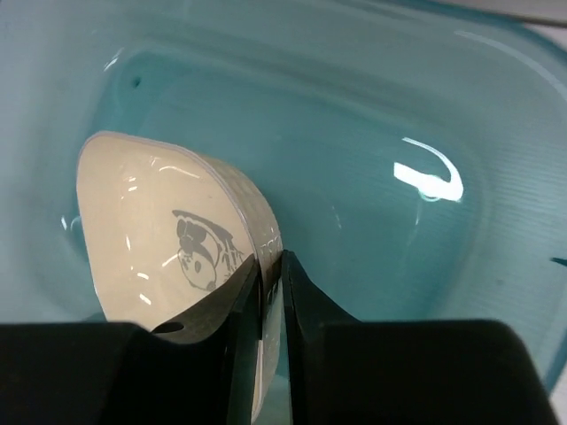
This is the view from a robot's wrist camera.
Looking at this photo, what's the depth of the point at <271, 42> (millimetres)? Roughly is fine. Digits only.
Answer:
239
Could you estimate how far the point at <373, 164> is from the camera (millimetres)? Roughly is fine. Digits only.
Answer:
223
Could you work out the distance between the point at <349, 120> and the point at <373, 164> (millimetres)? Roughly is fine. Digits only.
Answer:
32
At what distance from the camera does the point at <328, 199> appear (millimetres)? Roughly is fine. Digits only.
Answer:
233
